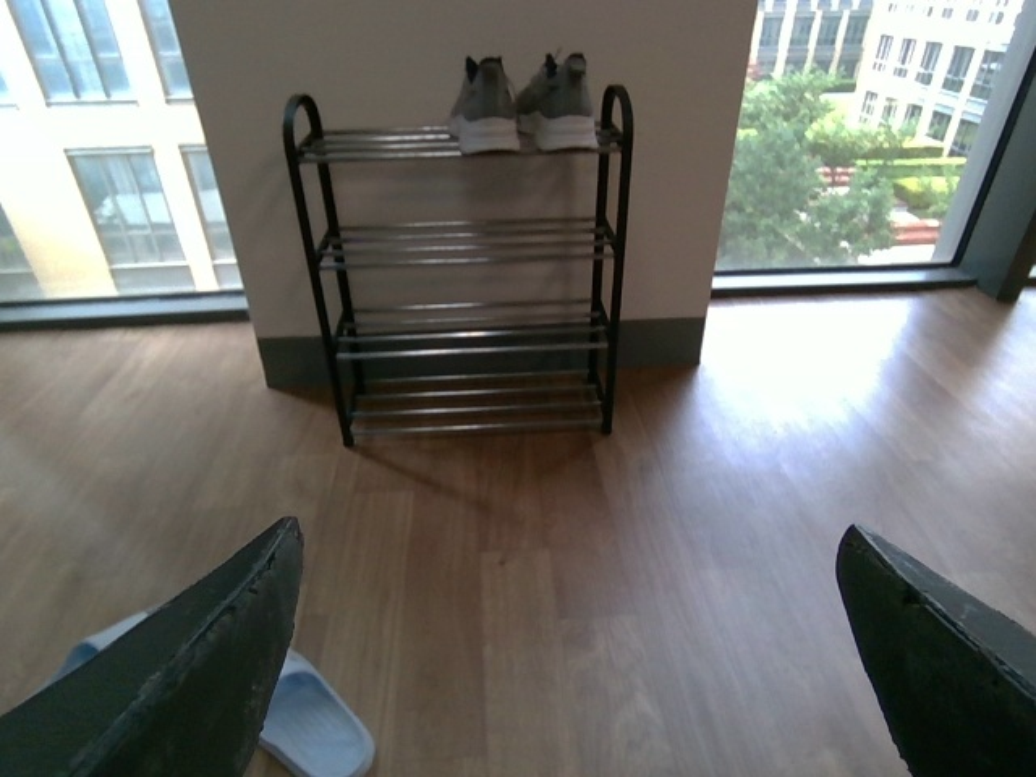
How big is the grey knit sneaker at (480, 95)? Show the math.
Actual size: about 11.9 cm
Endpoints: (478, 63), (485, 151)
Apparent size = sqrt((485 - 478)^2 + (151 - 63)^2) = 88 px
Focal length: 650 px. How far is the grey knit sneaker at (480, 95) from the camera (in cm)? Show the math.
Depth = focal length * actual size / apparent size = 650 * 11.9 / 88 = 87.9 cm
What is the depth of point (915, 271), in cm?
159.6
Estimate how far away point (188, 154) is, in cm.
136.4
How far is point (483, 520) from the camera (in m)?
0.910
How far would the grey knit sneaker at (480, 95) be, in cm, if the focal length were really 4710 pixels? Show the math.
Depth = focal length * actual size / apparent size = 4710 * 11.9 / 88 = 636.9 cm
